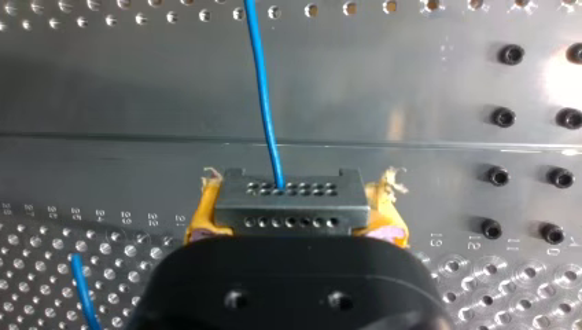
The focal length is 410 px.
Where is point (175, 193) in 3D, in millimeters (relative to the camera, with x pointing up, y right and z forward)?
(-11, -76, 267)

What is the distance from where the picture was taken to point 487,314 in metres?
0.237

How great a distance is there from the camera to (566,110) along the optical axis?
20.1cm

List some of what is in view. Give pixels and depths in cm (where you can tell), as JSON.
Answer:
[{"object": "connector", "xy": [284, 200], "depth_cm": 11.5}, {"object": "blue cable", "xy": [264, 102]}, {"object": "table", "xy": [102, 83], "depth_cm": 25.8}]

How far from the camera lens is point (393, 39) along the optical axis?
21.1 centimetres

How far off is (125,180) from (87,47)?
85 mm

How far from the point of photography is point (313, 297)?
0.241 ft

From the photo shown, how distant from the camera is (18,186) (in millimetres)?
297

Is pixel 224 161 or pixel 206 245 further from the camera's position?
pixel 224 161

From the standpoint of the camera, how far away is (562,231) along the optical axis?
21.4cm

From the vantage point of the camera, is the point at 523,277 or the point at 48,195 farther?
the point at 48,195

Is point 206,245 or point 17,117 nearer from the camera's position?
point 206,245

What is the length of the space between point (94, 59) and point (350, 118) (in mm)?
162

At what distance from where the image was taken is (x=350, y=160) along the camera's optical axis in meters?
0.233

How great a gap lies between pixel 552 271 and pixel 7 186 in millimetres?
356

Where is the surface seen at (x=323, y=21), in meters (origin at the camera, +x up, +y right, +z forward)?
(0.081, 0.016, 0.217)

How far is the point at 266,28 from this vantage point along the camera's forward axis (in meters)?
0.225

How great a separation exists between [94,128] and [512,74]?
24.6 cm
